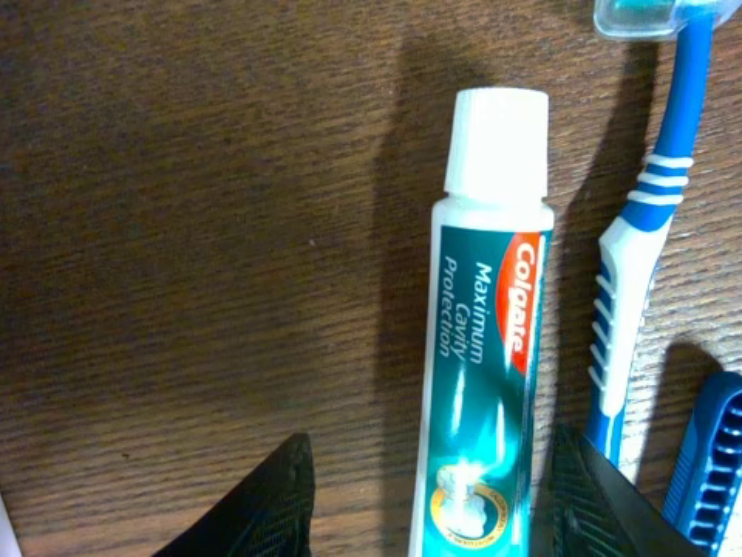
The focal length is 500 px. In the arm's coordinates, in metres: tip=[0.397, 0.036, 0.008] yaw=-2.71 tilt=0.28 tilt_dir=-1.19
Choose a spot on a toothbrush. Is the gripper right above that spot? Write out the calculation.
Toothbrush: at (637, 231)
Spot straight below the gripper: (413, 451)
Error right in the picture ≈ 0.042 m
Error up in the picture ≈ 0.043 m
Picture right, in the arm's axes = (cos(yaw), sin(yaw)) = (cos(-2.71), sin(-2.71)) = (-0.908, -0.418)
Picture up, in the arm's axes = (-sin(yaw), cos(yaw)) = (0.418, -0.908)
Move = error right * picture right + error up * picture up = 0.042 * (-0.908, -0.418) + 0.043 * (0.418, -0.908) = (-0.020, -0.057) m
New position = tip + move = (0.397, 0.036) + (-0.020, -0.057) = (0.377, -0.021) m
Length of the move = sqrt((-0.020)^2 + (-0.057)^2) = 0.060 m
Lined up (within 0.02 m)? 0.060 >= 0.02, so no
